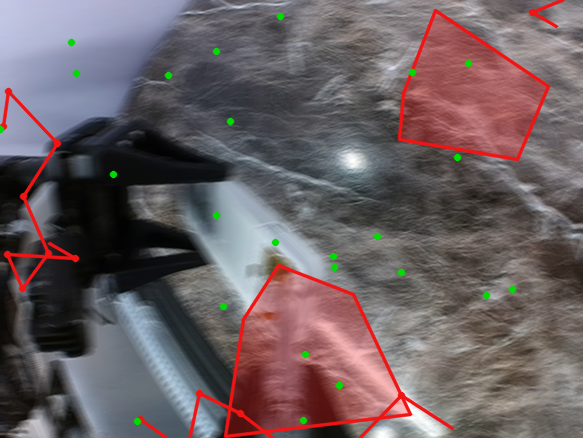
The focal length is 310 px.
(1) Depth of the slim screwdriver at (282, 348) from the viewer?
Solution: ~0.098 m
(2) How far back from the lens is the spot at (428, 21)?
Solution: ~0.268 m
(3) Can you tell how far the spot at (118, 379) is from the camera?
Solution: ~0.450 m
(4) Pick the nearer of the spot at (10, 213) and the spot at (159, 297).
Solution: The spot at (10, 213)
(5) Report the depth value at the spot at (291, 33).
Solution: ~0.360 m
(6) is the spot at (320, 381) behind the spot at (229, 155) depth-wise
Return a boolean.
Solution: False
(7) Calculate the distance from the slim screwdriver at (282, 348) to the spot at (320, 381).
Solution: ~0.022 m
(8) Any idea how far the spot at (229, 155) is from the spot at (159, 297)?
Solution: ~0.220 m
